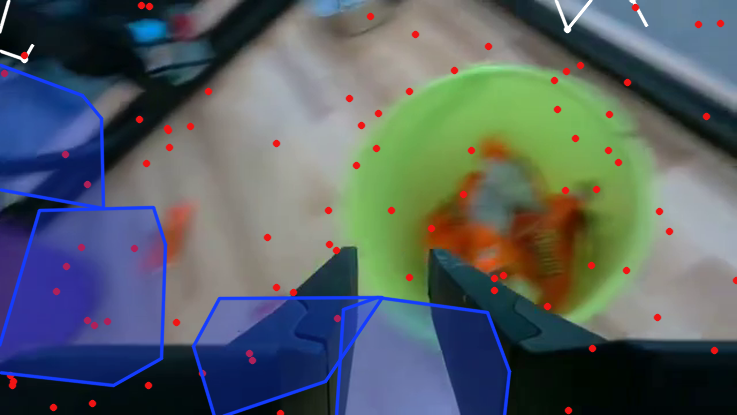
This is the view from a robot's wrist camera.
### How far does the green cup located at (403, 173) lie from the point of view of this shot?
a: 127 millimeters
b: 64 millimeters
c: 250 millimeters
c

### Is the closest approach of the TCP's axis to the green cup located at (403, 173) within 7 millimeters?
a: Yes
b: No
b

